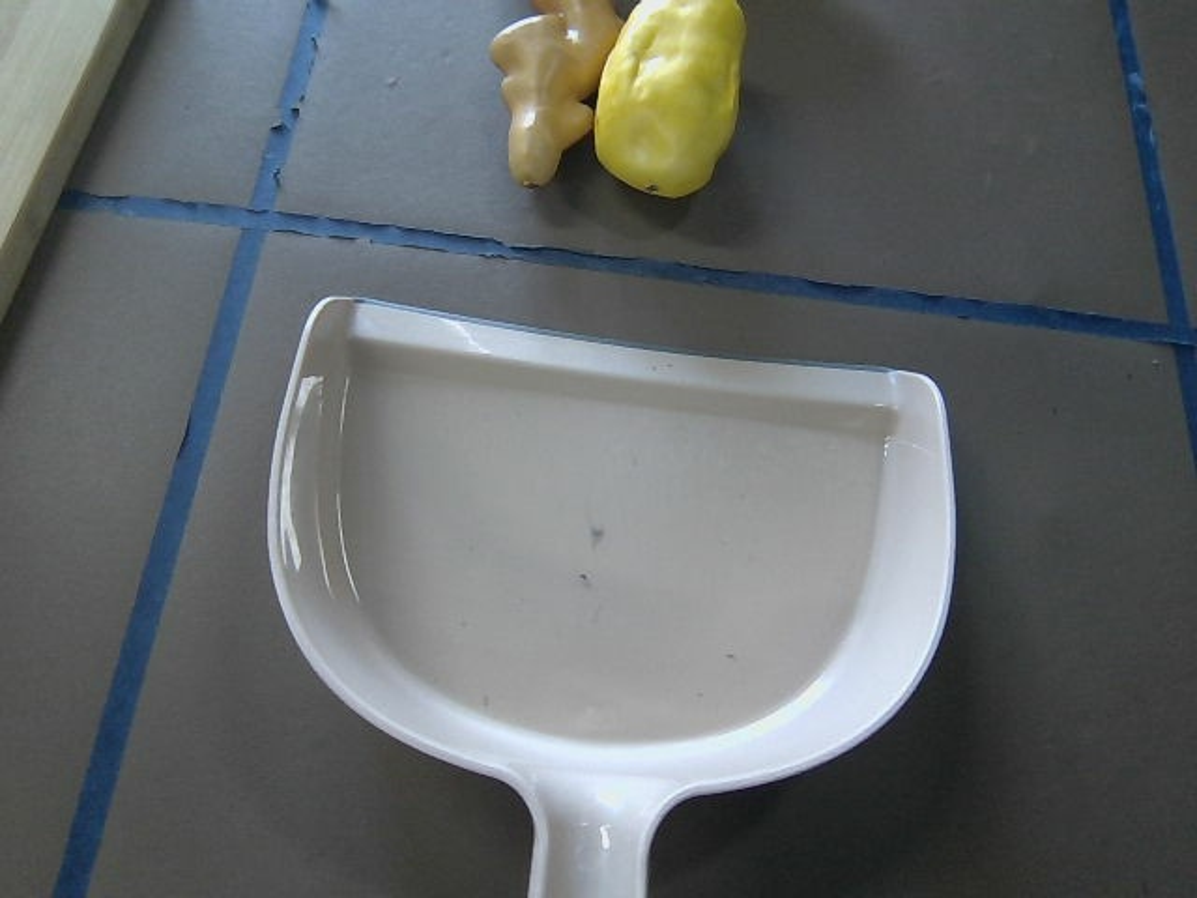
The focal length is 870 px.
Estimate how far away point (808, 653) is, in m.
0.308
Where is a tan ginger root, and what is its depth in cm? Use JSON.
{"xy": [550, 55], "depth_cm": 36.6}
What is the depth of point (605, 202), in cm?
37.5
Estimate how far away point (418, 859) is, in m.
0.276
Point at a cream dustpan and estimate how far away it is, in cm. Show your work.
Location: (625, 580)
Edge pixels: (273, 574), (927, 661)
Apparent size = √((927 − 273)² + (661 − 574)²) = 660 px
Actual size ≈ 21.4 cm
Depth = focal length × actual size ÷ apparent size = 870 × 21.4 ÷ 660 = 28.2 cm
